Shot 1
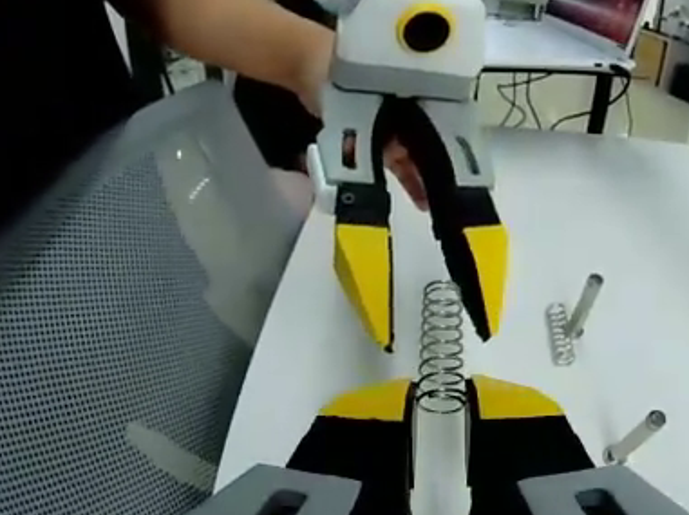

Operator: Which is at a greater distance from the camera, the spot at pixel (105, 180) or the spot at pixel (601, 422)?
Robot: That's the spot at pixel (105, 180).
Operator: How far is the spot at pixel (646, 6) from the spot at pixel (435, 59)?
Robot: It comes to 0.417 m.
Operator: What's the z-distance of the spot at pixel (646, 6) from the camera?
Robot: The camera is 0.289 m from the spot at pixel (646, 6).
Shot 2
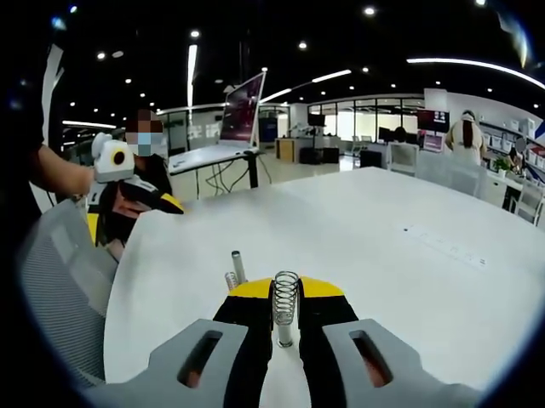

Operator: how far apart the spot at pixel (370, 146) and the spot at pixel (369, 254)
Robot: It comes to 4.916 m.
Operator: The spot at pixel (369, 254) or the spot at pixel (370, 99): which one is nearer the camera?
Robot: Pretty sure it's the spot at pixel (369, 254).
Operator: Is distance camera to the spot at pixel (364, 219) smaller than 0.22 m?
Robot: no
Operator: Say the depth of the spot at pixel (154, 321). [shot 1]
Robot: 0.238 m.
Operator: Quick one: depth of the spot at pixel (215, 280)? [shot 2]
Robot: 0.242 m, roughly.
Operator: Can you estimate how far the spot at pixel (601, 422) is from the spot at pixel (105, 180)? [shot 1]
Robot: Somewhere around 0.368 m.
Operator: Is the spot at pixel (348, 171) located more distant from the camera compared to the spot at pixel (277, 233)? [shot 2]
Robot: yes
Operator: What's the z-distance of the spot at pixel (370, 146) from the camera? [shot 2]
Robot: 4.328 m or so.
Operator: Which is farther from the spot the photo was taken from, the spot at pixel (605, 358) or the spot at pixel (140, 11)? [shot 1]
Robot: The spot at pixel (140, 11) sits farther back.
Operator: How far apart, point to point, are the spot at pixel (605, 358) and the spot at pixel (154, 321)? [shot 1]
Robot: My estimate is 0.320 m.
